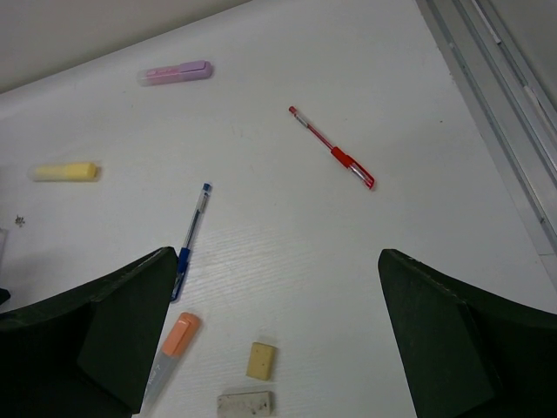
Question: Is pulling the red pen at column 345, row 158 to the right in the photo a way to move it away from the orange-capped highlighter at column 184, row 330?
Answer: Yes

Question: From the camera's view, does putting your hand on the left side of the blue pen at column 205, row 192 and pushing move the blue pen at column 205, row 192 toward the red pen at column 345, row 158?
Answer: Yes

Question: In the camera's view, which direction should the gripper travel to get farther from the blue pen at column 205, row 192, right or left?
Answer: Right

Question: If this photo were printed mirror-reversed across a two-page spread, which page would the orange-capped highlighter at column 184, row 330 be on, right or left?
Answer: Right

